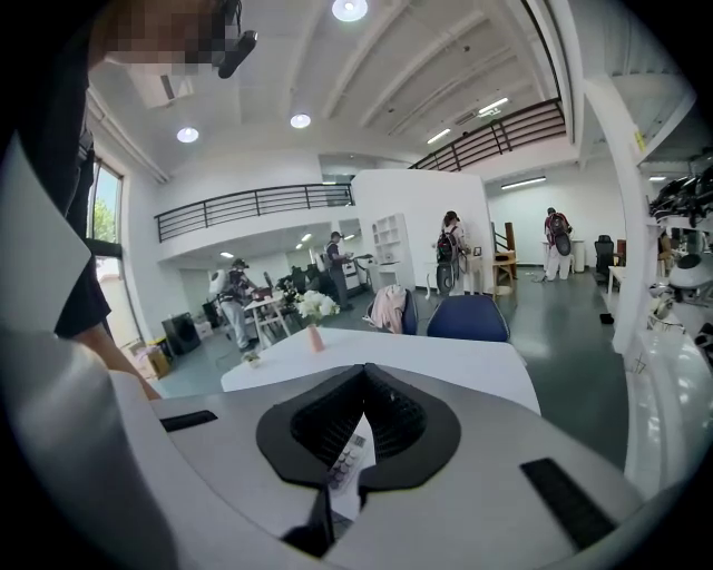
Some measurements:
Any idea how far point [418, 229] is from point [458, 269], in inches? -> About 59.1 in.
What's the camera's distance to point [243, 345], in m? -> About 2.526 m.
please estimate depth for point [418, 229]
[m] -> About 3.370 m.
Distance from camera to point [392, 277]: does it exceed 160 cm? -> Yes.
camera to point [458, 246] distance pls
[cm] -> About 214.7 cm.
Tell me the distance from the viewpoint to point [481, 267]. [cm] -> About 237.2 cm.
